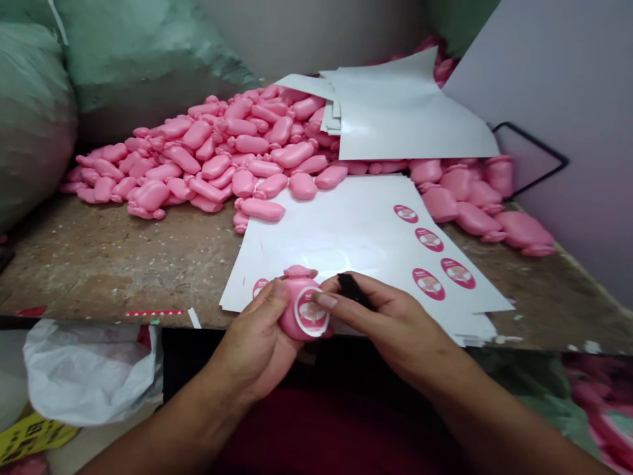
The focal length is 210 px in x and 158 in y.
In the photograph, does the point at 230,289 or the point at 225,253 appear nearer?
the point at 230,289

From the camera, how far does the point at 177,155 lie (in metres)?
0.342

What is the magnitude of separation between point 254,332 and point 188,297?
165 millimetres

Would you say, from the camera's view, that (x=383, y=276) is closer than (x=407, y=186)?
Yes

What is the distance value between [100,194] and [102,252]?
179mm

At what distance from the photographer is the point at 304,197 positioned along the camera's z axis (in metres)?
0.362

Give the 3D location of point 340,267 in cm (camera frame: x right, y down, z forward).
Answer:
(2.8, 5.3, 29.8)

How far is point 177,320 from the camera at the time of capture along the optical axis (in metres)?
0.234

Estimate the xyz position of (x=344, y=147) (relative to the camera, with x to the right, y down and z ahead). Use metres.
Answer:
(0.044, -0.213, 0.402)

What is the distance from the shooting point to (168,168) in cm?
34.9

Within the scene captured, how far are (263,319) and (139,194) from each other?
35.5 cm

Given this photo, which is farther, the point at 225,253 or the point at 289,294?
the point at 225,253

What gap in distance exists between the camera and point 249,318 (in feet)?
0.544

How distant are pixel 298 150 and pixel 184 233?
0.972ft

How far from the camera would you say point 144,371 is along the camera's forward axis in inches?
11.05

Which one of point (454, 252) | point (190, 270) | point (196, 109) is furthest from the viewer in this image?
point (196, 109)

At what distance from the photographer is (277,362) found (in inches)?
6.85

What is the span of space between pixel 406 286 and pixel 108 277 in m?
0.433

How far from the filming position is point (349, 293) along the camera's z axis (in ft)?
0.600

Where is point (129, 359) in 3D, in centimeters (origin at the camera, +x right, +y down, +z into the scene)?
(-38.4, 34.6, 33.5)

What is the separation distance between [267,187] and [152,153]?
1.084 feet

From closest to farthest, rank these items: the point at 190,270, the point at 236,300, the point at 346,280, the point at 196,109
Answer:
the point at 346,280
the point at 236,300
the point at 190,270
the point at 196,109

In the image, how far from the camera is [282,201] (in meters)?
0.367
